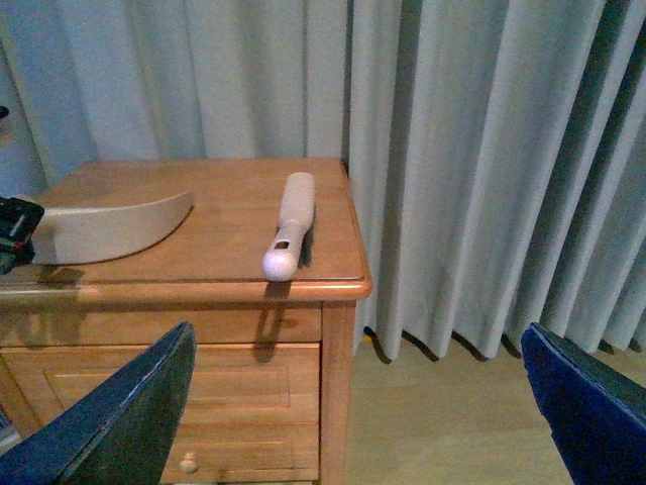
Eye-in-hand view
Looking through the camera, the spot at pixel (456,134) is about 0.752 m away.
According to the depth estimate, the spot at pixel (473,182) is 0.758 m from the camera.
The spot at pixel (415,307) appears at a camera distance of 1.005 m.
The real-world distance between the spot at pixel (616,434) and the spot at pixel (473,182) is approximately 0.742 m.
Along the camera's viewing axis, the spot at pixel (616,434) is 0.072 m out.
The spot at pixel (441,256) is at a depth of 0.904 m.
